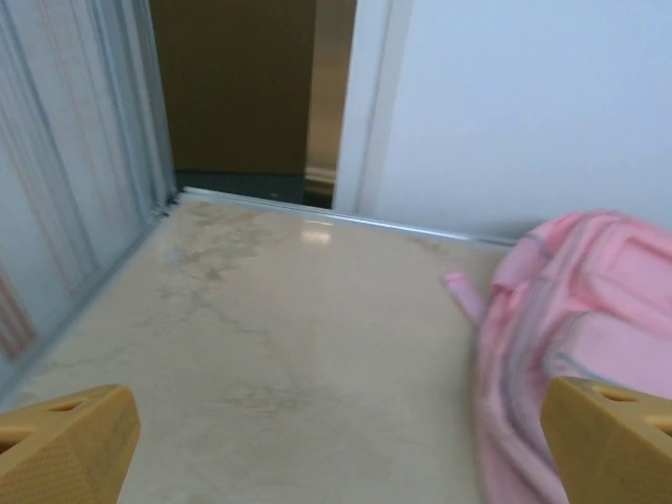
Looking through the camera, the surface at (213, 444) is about 0.289 m away.
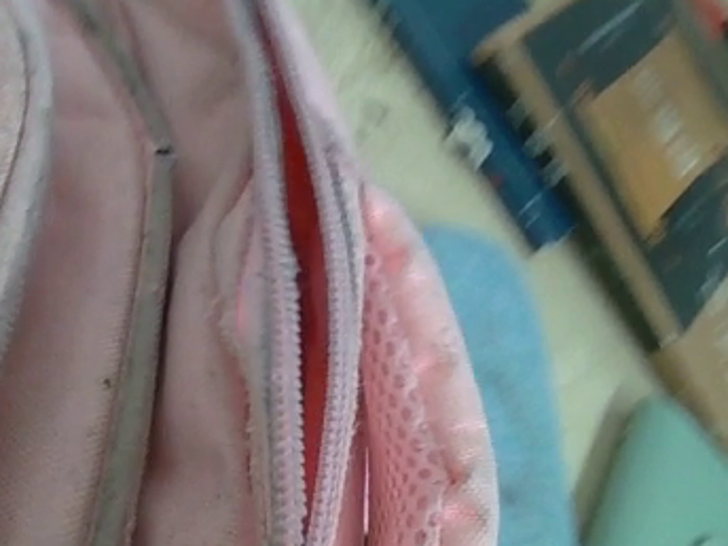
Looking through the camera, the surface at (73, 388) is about 0.167 m away.
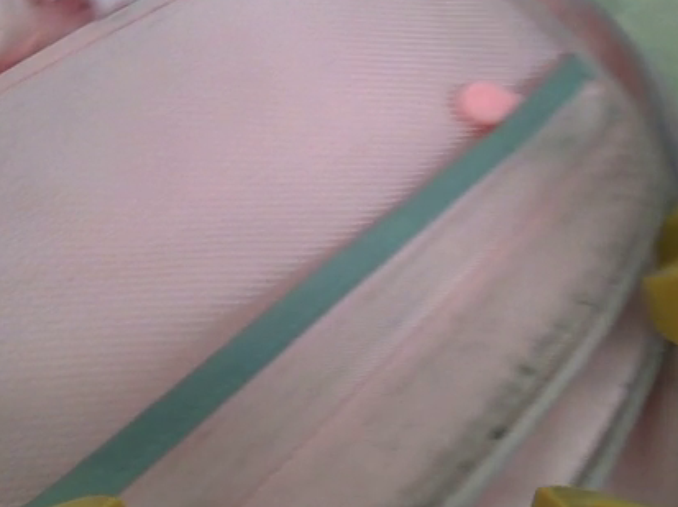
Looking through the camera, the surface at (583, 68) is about 0.215 m away.
